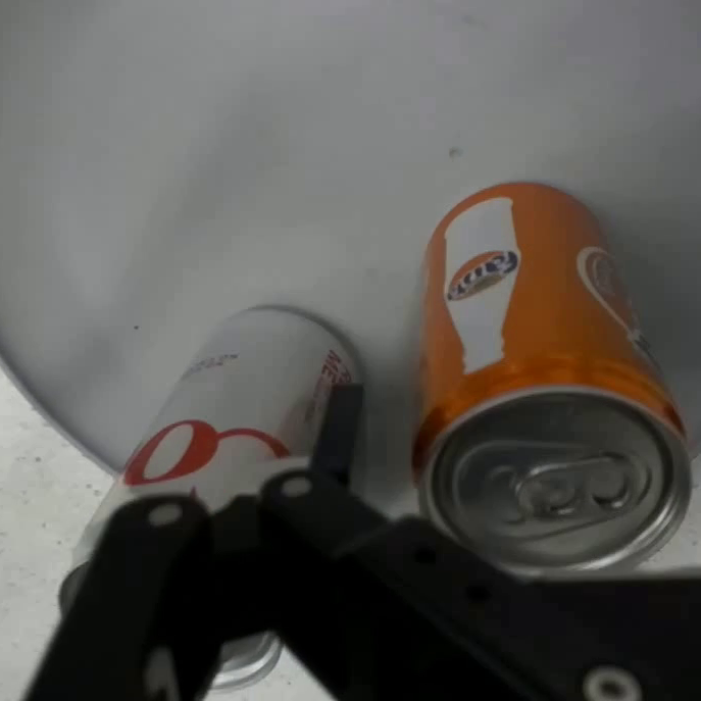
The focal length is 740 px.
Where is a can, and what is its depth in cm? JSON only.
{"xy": [553, 462], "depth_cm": 15.2}
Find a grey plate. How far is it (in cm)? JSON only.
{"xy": [208, 133], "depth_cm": 22.3}
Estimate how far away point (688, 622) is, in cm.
8.6
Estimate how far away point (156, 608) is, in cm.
8.8
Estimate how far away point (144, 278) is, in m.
0.251
